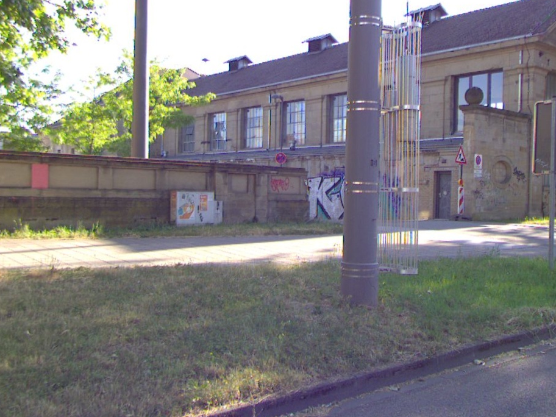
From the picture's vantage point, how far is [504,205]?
25.6 meters

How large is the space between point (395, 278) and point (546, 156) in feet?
13.0

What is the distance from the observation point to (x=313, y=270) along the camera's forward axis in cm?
907

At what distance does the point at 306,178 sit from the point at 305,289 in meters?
10.9

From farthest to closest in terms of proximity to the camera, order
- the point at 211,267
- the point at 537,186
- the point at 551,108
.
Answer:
the point at 537,186 > the point at 551,108 > the point at 211,267

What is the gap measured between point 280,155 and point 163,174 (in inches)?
717

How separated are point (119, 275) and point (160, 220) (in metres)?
6.98

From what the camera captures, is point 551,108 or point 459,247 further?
point 459,247

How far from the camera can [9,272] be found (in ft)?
26.3

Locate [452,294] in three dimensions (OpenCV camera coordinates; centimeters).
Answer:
(214, 101, 743)

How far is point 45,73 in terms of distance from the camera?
2101 centimetres

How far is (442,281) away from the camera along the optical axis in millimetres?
8390

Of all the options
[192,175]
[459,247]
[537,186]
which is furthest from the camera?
[537,186]

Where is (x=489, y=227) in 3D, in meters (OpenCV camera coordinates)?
(6.33, 0.55, 18.11)

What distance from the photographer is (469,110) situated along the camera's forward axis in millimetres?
24283

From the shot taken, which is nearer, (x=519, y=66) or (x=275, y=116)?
(x=519, y=66)

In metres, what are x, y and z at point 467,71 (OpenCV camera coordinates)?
(9.32, -6.48, 29.72)

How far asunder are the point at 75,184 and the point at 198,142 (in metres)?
34.4

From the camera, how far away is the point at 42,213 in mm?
13316

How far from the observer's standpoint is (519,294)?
746 cm

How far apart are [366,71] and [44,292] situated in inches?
173

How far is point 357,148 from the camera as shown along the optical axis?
22.9 feet
